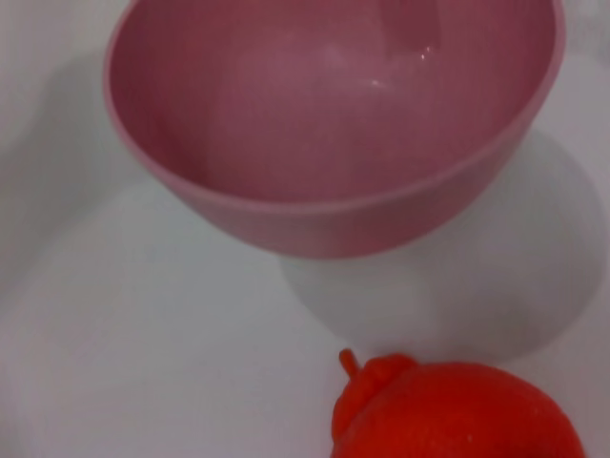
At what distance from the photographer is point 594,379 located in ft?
0.744

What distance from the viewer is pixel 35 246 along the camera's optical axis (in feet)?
1.038

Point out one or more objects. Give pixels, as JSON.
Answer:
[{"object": "orange", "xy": [458, 410]}, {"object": "bowl", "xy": [325, 215]}]

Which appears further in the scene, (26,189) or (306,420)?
(26,189)

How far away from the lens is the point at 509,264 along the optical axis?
0.260m

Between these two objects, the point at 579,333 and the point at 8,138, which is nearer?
the point at 579,333

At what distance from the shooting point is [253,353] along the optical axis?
263mm

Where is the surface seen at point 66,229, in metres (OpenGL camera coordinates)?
(-0.135, 0.000, -0.320)

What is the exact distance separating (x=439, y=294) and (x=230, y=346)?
0.098 meters

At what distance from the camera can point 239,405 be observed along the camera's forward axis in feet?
0.824

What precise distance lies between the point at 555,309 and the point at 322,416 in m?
0.107

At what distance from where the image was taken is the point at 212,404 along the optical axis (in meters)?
0.254

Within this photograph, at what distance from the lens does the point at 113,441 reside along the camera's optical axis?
25.4 cm

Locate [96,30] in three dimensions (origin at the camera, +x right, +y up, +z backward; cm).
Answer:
(-15.4, 14.3, -41.7)

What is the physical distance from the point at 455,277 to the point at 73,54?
305mm

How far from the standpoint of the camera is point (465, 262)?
264mm

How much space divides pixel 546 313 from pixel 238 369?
0.135 meters
